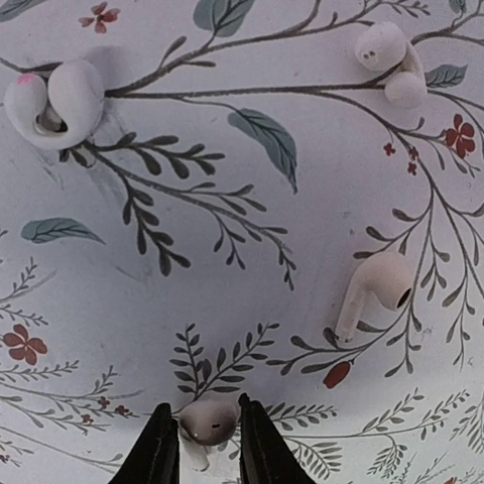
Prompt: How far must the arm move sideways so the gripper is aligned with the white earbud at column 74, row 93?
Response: Left by 0.032 meters.

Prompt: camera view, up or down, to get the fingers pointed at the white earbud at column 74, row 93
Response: Up.

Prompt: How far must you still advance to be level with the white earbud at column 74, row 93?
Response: 0.019 meters.

